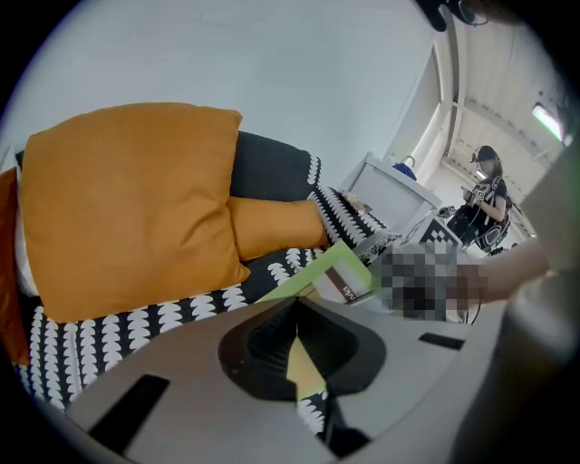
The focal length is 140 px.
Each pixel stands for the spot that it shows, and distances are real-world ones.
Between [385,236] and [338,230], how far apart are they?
5.77 inches

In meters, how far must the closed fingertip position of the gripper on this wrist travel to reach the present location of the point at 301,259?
0.299

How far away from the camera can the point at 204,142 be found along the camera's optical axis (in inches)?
7.17

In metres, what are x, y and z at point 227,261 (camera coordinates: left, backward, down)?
(0.127, -0.247, 0.056)

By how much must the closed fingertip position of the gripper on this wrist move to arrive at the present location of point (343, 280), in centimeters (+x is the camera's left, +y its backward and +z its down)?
(-6.2, -6.9, 1.3)

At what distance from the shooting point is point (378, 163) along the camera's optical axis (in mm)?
686

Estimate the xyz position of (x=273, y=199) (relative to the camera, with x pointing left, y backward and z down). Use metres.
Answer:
(0.065, -0.429, -0.106)

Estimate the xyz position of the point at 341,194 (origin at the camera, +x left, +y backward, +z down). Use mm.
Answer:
(-179, -489, -145)

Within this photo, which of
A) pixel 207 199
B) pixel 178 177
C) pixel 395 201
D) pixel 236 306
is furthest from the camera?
pixel 395 201

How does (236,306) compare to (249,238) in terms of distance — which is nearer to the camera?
(236,306)

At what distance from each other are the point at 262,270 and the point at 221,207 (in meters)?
0.183

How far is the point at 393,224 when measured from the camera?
2.266ft

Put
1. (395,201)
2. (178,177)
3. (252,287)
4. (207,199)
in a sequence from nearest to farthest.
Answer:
(178,177) < (207,199) < (252,287) < (395,201)

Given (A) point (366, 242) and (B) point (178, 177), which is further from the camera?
(A) point (366, 242)

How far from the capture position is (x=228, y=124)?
0.212 m

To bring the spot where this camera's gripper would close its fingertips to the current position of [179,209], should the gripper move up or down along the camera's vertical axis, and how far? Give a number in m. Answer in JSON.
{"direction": "up", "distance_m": 0.087}

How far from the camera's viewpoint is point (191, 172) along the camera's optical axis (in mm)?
173

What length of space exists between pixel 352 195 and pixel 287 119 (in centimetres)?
35.7

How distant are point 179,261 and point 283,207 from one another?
284mm

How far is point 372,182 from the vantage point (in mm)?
746

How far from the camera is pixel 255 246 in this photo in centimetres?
32.9

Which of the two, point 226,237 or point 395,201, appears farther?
point 395,201

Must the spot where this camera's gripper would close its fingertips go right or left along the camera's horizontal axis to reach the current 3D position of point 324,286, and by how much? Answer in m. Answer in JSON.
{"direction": "right", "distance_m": 0.036}

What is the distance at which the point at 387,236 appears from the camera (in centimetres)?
35.6

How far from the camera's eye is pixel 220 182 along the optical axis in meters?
0.222

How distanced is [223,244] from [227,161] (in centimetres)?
15.9

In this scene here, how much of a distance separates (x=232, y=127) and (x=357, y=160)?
0.749 m
